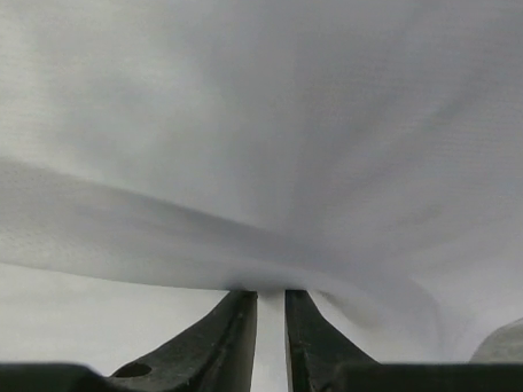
Which direction, left or right, aligns the end effector with the white fabric at pixel x=403, y=138?
A. left
B. right
B
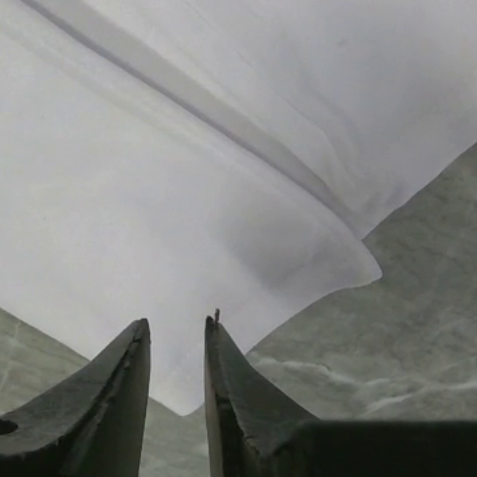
Which direction, left or right, aligns the end effector with the white fabric at pixel x=110, y=138?
A. right
B. left
B
